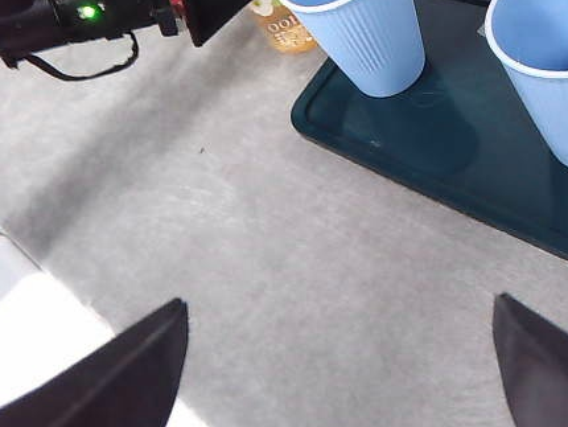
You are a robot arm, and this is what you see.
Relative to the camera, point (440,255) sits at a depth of 360 millimeters.
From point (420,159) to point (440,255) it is 71 millimeters.
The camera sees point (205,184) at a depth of 488 millimeters.
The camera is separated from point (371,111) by 432 millimeters.
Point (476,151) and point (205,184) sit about 220 millimeters from each other.
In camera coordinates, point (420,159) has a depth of 393 millimeters.
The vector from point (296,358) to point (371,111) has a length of 183 millimeters.
